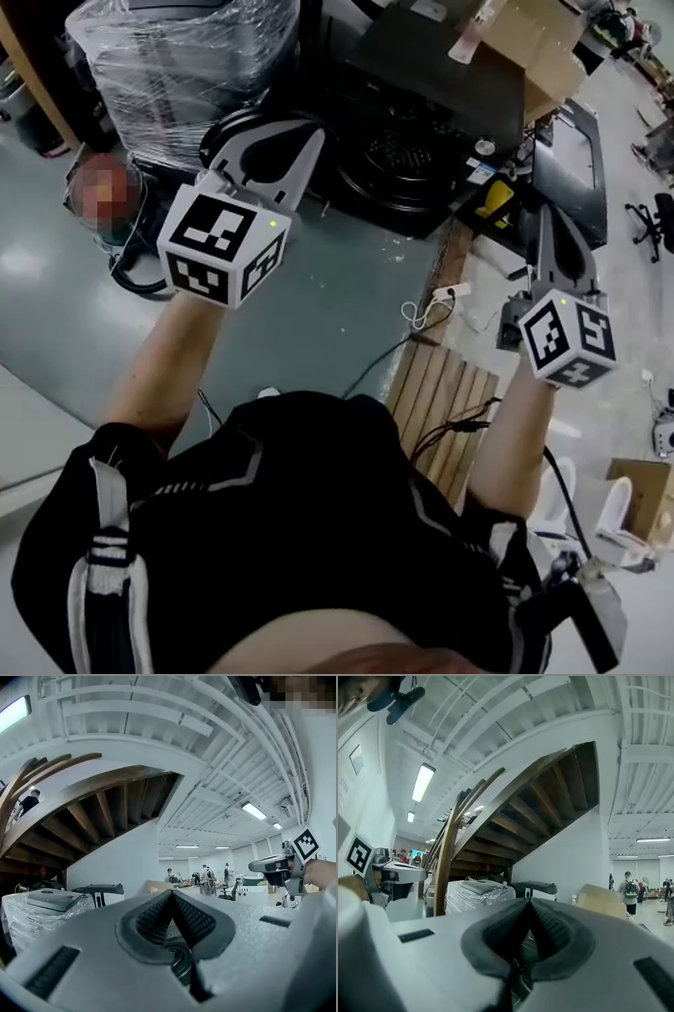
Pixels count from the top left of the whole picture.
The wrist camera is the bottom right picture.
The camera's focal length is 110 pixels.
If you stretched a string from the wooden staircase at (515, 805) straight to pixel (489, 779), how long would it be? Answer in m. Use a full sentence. As the crow flies, the wooden staircase at (515, 805) to pixel (489, 779) is 0.48 m.
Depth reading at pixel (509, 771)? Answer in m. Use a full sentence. The camera depth at pixel (509, 771) is 1.15 m.
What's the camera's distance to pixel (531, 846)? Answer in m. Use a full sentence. In this image, the depth of pixel (531, 846) is roughly 2.08 m.
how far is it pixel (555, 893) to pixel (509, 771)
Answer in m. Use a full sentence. A string stretched from pixel (555, 893) to pixel (509, 771) would measure 1.75 m.
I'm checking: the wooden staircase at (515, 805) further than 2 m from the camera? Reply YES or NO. NO
